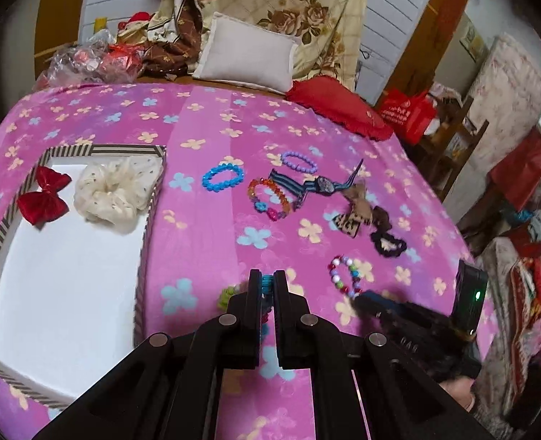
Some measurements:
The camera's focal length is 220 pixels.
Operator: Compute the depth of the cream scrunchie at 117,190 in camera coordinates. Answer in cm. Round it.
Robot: The depth is 21 centimeters.
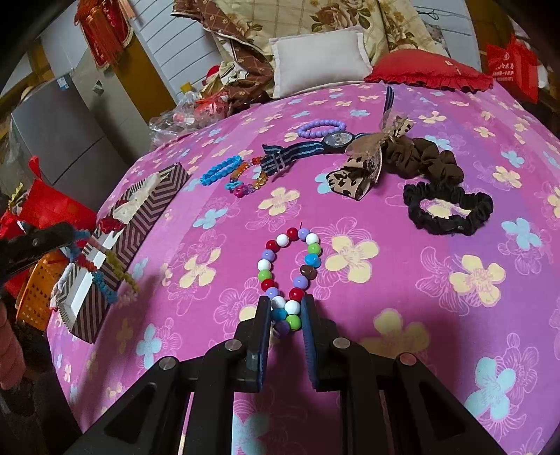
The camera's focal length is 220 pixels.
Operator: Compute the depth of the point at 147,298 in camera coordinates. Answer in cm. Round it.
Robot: The depth is 19 centimeters.
